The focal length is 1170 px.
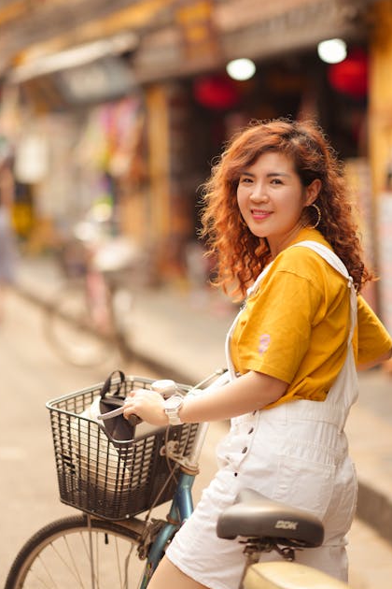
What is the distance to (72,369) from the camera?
10.4 meters

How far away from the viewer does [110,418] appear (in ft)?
9.80

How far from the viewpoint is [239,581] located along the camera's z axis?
9.53ft

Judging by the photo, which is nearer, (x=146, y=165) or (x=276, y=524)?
(x=276, y=524)

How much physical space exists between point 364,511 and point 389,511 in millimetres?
342

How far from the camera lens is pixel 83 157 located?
1753cm

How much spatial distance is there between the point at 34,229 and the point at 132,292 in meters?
12.0

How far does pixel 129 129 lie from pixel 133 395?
45.0ft

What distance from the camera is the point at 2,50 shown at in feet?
77.8

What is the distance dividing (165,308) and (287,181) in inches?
416

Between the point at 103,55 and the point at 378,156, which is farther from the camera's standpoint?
the point at 103,55

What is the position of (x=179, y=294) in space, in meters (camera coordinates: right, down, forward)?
(-0.21, -0.01, 14.68)

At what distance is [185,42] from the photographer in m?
13.6

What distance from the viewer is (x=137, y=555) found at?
3273mm

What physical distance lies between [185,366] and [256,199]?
263 inches

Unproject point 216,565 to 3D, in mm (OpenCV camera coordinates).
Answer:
(50, 677, 2916)

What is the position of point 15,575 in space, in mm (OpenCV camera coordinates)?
(-532, 827, 3435)

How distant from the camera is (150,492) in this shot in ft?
10.3

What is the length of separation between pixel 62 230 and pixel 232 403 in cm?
1816

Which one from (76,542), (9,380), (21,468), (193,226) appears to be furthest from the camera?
(193,226)

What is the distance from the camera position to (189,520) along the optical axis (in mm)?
2990

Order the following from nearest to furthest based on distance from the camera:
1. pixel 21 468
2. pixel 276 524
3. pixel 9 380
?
pixel 276 524 < pixel 21 468 < pixel 9 380

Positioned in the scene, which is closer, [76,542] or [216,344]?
[76,542]
